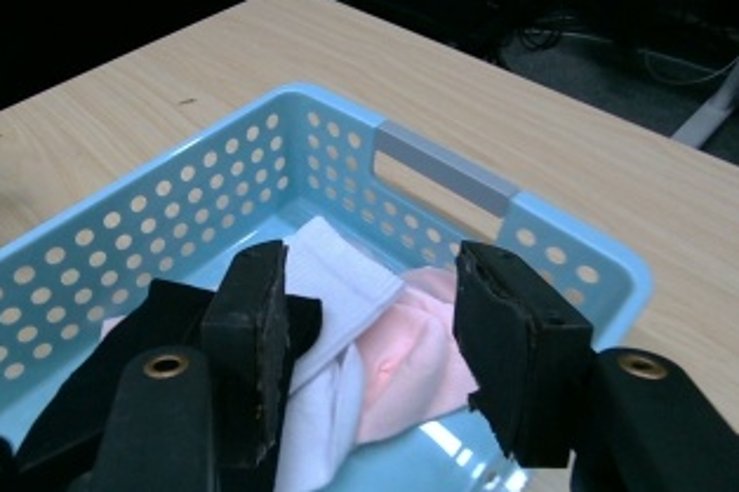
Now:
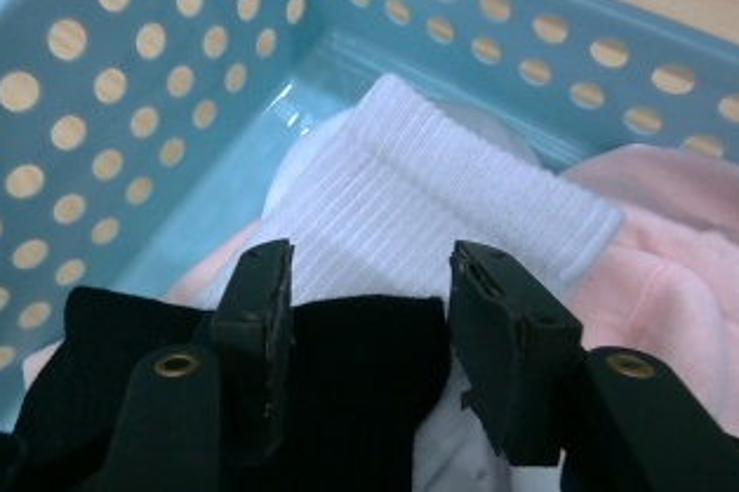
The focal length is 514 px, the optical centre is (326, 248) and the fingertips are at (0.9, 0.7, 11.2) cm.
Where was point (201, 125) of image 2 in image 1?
[225, 226]
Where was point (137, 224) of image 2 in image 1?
[181, 266]
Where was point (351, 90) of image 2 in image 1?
[301, 224]
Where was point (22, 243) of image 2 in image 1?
[133, 254]
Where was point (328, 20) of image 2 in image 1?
[297, 191]
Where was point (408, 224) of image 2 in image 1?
[317, 281]
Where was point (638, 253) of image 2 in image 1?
[419, 310]
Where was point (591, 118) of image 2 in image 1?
[409, 251]
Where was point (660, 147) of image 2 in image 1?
[436, 268]
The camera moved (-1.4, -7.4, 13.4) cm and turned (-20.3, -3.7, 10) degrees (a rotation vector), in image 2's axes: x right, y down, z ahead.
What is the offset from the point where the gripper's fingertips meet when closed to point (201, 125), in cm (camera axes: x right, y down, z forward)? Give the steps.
Same point in image 1: (225, 226)
Lens distortion: small
With the camera's turn undone = (225, 226) rotated by (20.3, 3.7, -10) degrees = (234, 52)
Disparity in y = 52 − 125 = -73 px
Pixels from centre = 52 − 248 = -196 px
Depth = (focal length × move down − pixels from centre × move ahead) / disparity = (514 × (-7.4) − (-196) × 13.4) / (-73) = (-3803.6 − (-2626.4)) / (-73) = -1177.2 / (-73) = 16.1 cm
Right of the camera = (x − centre x) × depth / focal length = (201 − 326) × 16.1 / 514 = -3.9 cm
Down from the camera = (y − centre y) × depth / focal length = (125 − 248) × 16.1 / 514 = -3.9 cm
From the fingertips = (right, down, depth) − fingertips = (-3.9, -3.9, 16.1) − (0.9, 0.7, 11.2) = (-4.8, -4.6, 4.9) cm
Between the fingers? no
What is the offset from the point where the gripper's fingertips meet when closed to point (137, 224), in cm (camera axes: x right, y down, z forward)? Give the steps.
Same point in image 1: (181, 266)
Lens distortion: small
With the camera's turn undone = (181, 266) rotated by (20.3, 3.7, -10) degrees = (200, 104)
Disparity in y = 104 − 224 = -120 px
Pixels from centre = 104 − 248 = -144 px
Depth = (focal length × move down − pixels from centre × move ahead) / disparity = (514 × (-7.4) − (-144) × 13.4) / (-120) = (-3803.6 − (-1929.6)) / (-120) = -1874 / (-120) = 15.6 cm
Right of the camera = (x − centre x) × depth / focal length = (137 − 326) × 15.6 / 514 = -5.7 cm
Down from the camera = (y − centre y) × depth / focal length = (224 − 248) × 15.6 / 514 = -0.7 cm
From the fingertips = (right, down, depth) − fingertips = (-5.7, -0.7, 15.6) − (0.9, 0.7, 11.2) = (-6.6, -1.4, 4.4) cm
Between the fingers? no
